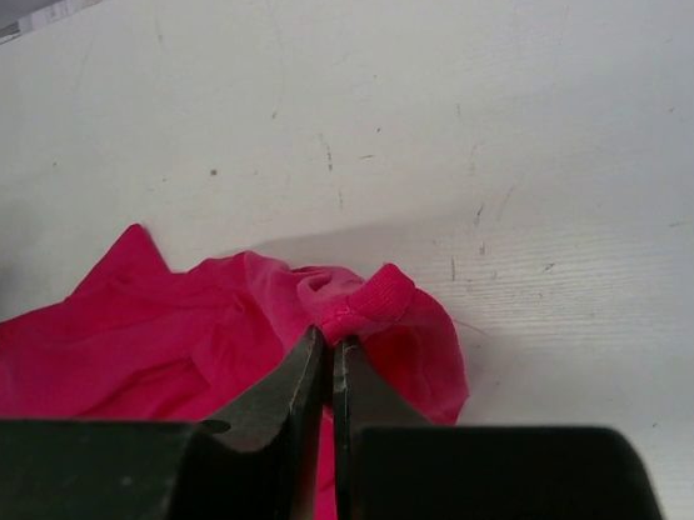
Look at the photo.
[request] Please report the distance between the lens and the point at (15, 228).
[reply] 53.0 cm
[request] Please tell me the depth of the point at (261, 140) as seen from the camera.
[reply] 42.5 cm
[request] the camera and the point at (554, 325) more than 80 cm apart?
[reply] No
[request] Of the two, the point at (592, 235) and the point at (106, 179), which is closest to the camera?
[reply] The point at (592, 235)
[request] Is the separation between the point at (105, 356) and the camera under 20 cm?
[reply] No
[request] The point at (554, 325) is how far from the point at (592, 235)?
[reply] 6.3 cm
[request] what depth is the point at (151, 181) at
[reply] 46.5 cm
